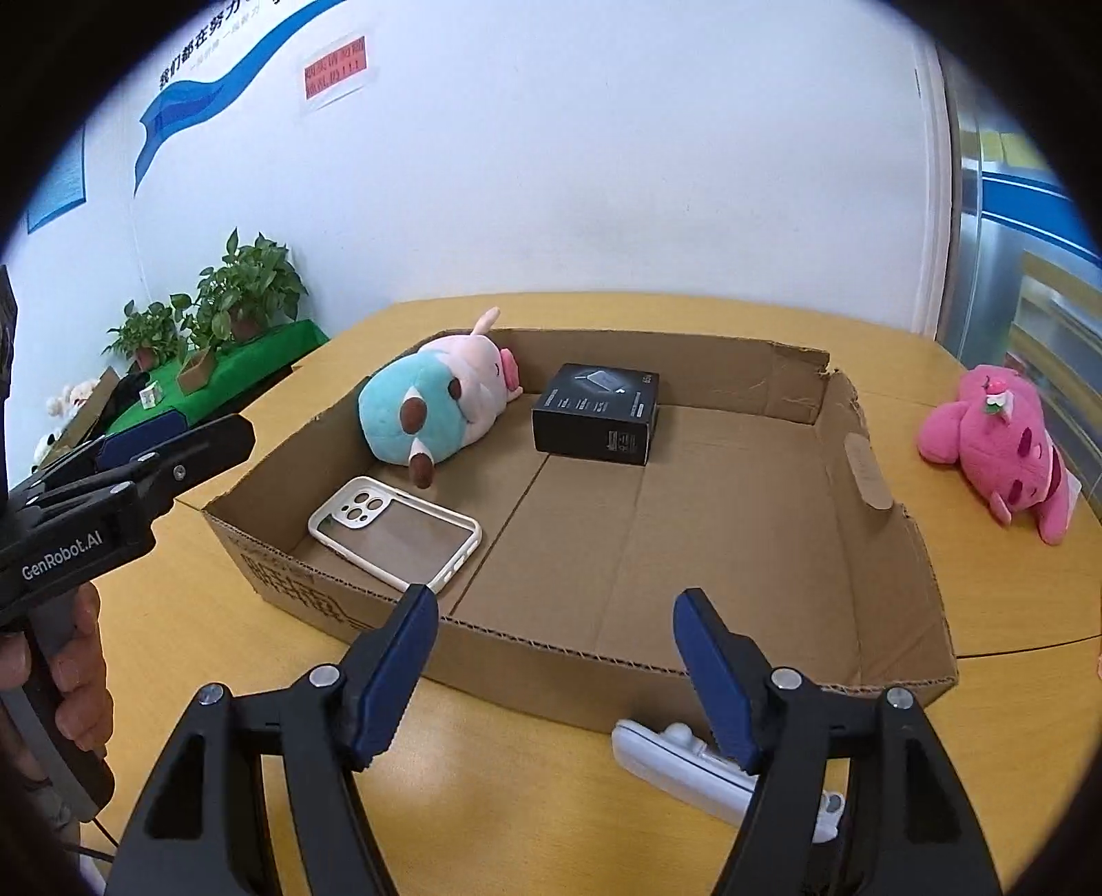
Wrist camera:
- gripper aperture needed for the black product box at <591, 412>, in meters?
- Somewhere near 0.105 m.
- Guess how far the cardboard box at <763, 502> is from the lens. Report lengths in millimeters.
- The depth is 311 mm.
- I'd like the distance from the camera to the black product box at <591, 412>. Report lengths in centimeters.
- The camera is 35.4 cm from the black product box at <591, 412>.
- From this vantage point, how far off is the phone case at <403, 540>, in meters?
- That's 0.313 m.
